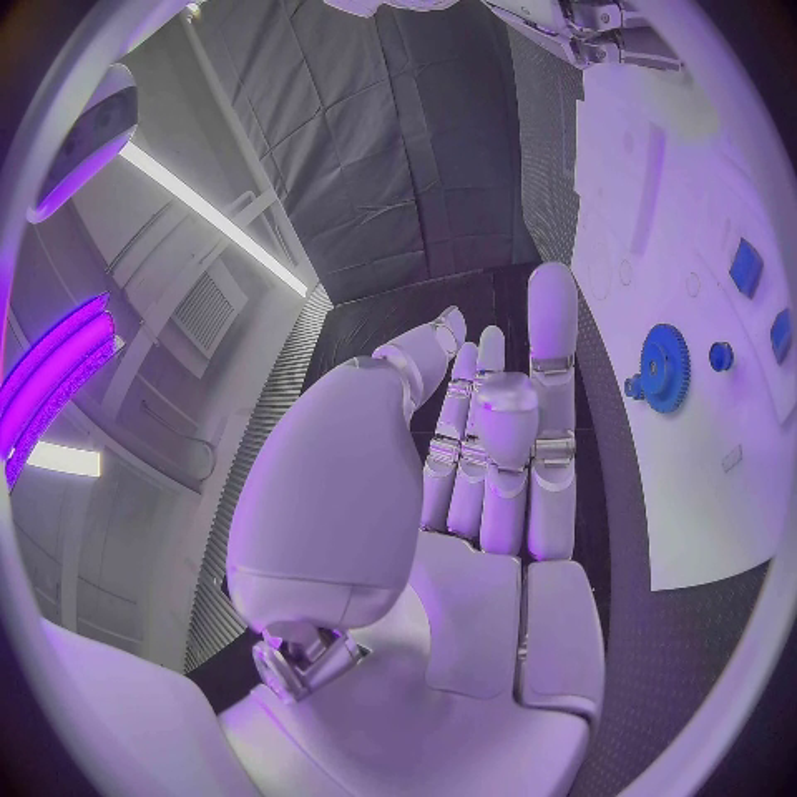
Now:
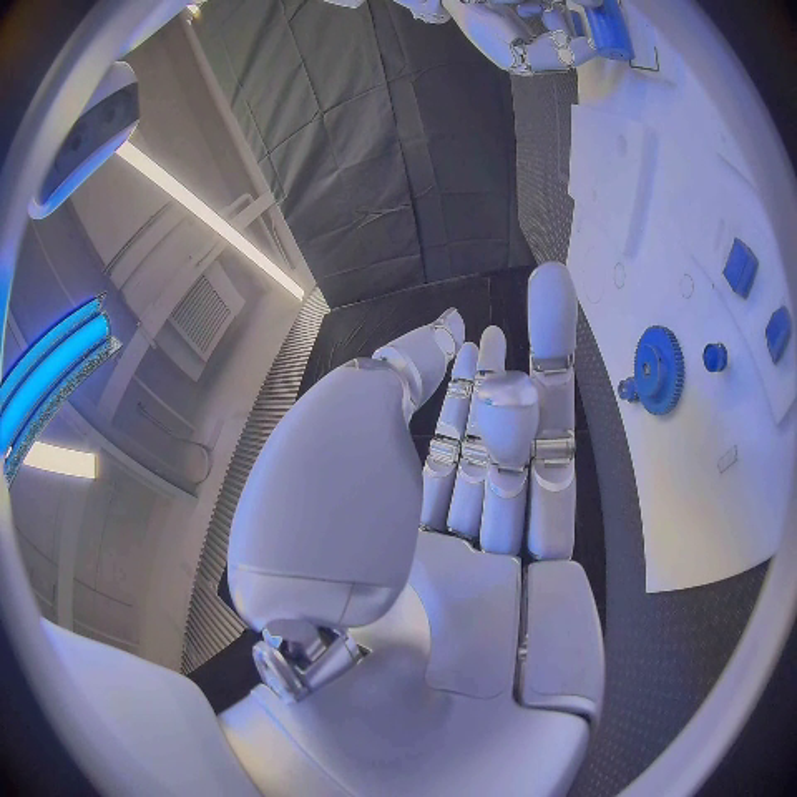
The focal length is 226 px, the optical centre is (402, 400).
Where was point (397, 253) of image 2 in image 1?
[400, 249]
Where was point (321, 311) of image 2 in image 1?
[324, 307]
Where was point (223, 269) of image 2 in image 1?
[226, 267]
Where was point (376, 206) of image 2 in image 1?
[379, 202]
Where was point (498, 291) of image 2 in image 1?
[502, 287]
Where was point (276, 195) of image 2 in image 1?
[278, 192]
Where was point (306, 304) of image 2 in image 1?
[309, 301]
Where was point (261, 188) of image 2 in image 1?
[263, 185]
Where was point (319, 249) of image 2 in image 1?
[322, 246]
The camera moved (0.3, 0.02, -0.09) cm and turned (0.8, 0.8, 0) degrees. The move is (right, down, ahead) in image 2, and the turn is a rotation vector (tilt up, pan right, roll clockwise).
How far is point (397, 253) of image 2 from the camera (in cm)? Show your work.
Same point in image 1: (400, 249)
Lens distortion: too large to triangulate
Depth by eye ≈ 121.2 cm
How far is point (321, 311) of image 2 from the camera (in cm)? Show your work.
Same point in image 1: (324, 307)
Lens distortion: too large to triangulate
Depth by eye ≈ 164.9 cm
